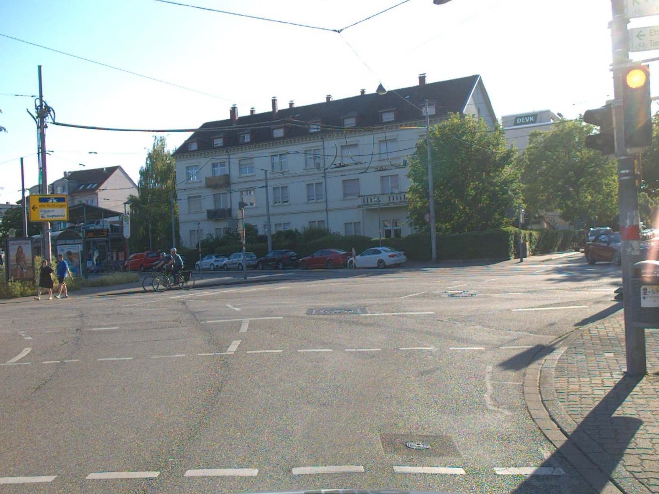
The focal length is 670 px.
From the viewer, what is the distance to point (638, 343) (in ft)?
28.9

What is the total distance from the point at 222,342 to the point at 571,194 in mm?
73719

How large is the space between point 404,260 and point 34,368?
37315mm

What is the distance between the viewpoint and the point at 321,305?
15.3m

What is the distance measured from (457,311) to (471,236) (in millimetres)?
31275

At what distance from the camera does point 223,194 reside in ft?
257

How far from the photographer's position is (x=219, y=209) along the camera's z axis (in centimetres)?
7745

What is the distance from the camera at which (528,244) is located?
162 ft

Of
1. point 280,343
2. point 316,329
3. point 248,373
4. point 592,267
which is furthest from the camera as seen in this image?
point 592,267

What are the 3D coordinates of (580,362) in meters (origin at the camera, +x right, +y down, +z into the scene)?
(3.00, 1.31, 7.99)

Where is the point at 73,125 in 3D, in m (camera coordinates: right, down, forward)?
(-12.48, -5.62, 32.18)

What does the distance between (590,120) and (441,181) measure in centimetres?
4236

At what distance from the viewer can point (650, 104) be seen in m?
6.82

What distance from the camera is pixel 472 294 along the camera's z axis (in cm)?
1665

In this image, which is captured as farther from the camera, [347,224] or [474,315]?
[347,224]

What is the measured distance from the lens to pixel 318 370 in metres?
7.88

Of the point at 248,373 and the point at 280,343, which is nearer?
the point at 248,373

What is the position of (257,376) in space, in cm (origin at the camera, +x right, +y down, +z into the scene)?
(-83, 143, 766)

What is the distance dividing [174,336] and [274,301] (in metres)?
5.52

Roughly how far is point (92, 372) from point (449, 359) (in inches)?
176

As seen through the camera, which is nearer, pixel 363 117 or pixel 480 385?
pixel 480 385

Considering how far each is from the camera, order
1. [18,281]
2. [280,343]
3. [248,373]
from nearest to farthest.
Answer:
[248,373] → [280,343] → [18,281]

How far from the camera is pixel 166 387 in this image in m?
7.31
